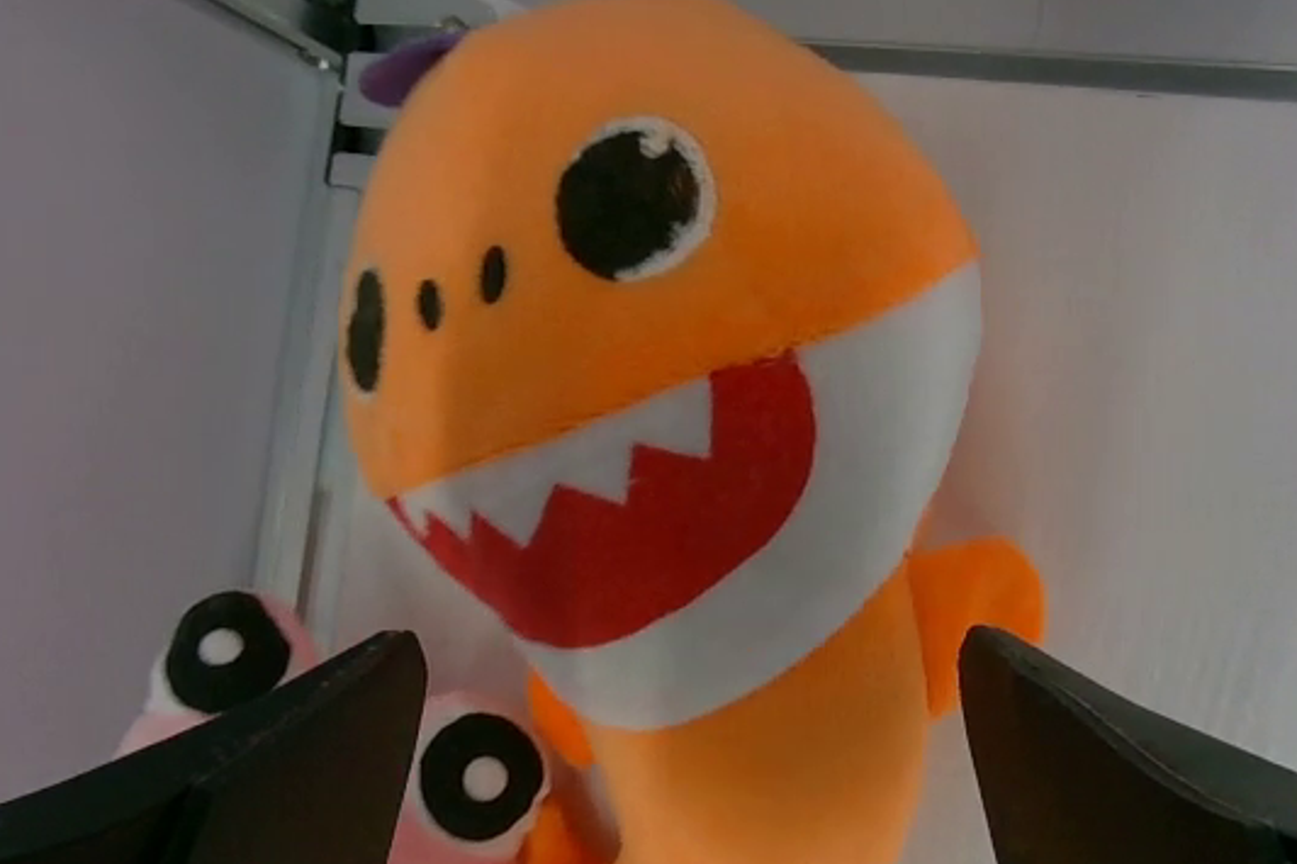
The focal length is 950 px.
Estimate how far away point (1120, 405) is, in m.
0.19
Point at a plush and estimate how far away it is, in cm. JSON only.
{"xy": [660, 317], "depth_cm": 12.8}
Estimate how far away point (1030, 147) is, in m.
0.19
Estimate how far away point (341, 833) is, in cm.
11.6
